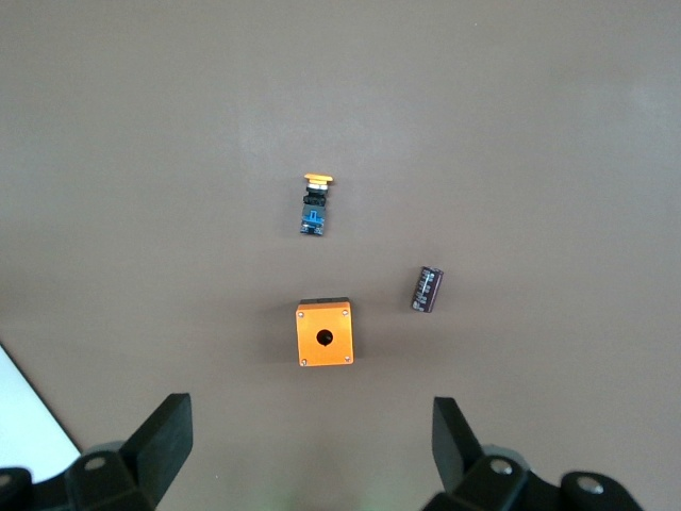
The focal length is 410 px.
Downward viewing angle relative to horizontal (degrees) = 82
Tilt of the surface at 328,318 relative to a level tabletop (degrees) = 2
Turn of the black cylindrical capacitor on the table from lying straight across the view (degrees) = 72
